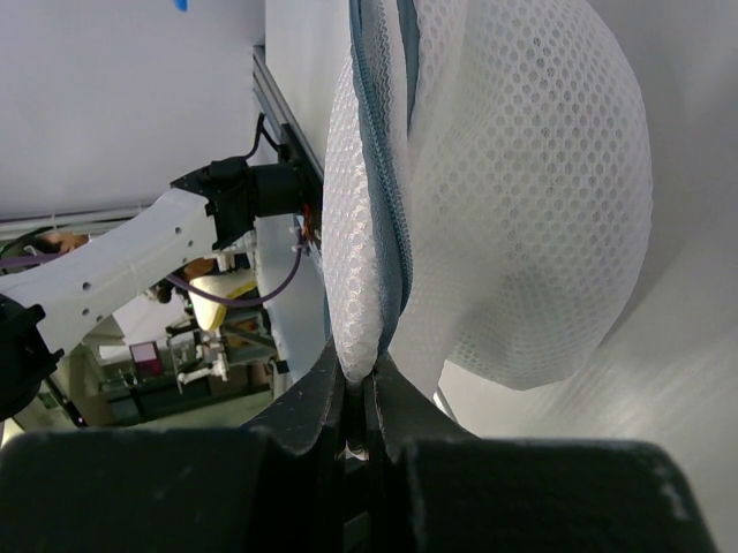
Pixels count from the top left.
### Depth to the dark zipper at (386, 173), please. [cm] Digits only.
9.6

### depth from camera for the laundry bag at (519, 196)
[cm] Digits only.
13.5

### Does pixel (571, 143) appear closer to the camera than pixel (522, 348) in this picture? Answer yes or no.
Yes

### The dark zipper at (386, 173) and the laundry bag at (519, 196): distance? [cm] Digits only.
5.7

### Can you tell how far pixel (191, 348) is from the camera? [cm] Digits only.
344.5

### what's the real distance pixel (617, 254) to pixel (491, 222)
[cm] Digits only.
4.4

### i need the depth for pixel (491, 222)
[cm] Digits only.
13.9

### depth of pixel (617, 254) relative to pixel (486, 521), how much more
[cm] Digits only.
11.4

